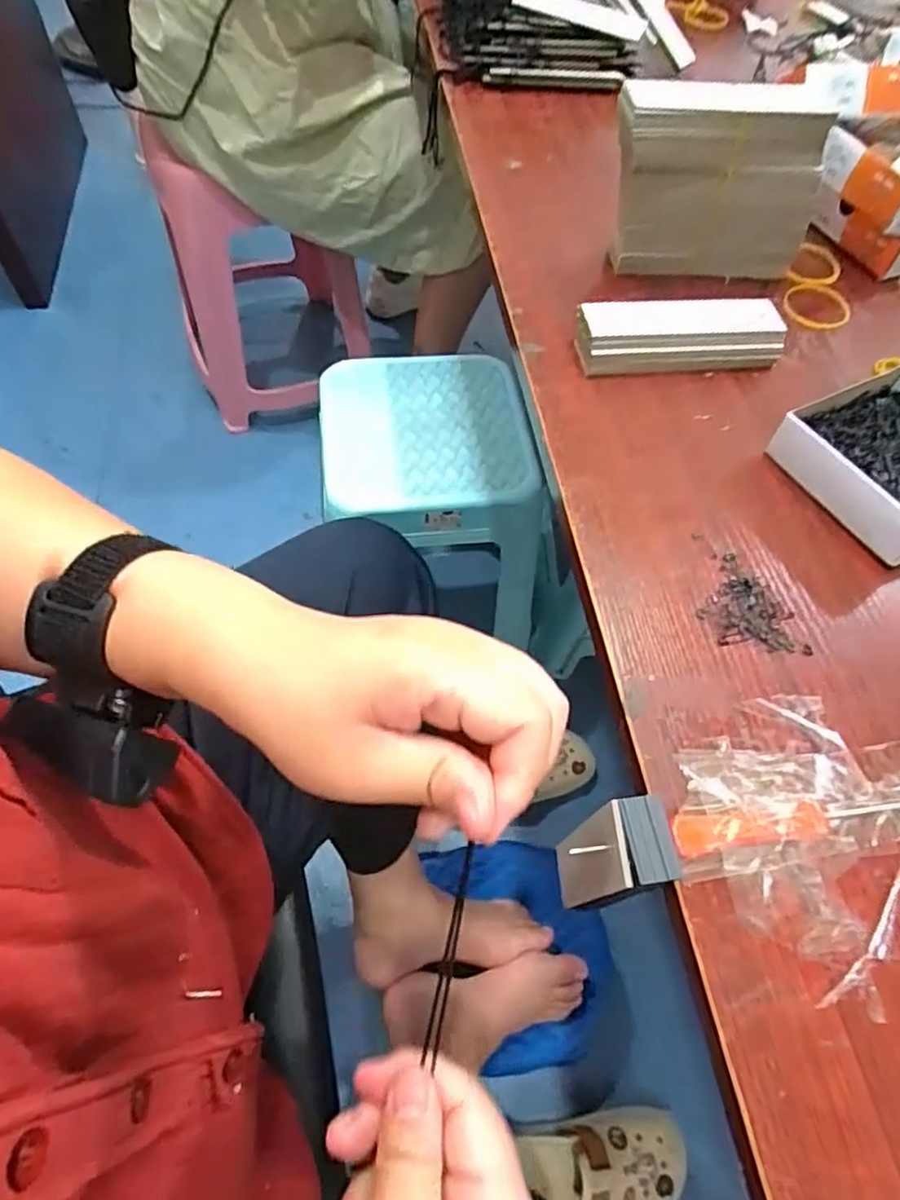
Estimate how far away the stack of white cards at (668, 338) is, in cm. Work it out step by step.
Opposite edges: (574, 341), (788, 330)
Physical span: about 13.4 cm
Span in the image = sqrt((788 - 574)^2 + (341 - 330)^2) = 214 px
Focal length: about 640 px
Depth = focal length * physical span / span in the image = 640 * 13.4 / 214 = 40.1 cm
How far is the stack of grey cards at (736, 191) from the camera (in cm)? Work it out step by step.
Opposite edges: (617, 180), (820, 180)
Physical span: about 13.1 cm
Span in the image = 820 - 617 = 203 px
Depth = focal length * physical span / span in the image = 640 * 13.1 / 203 = 41.3 cm
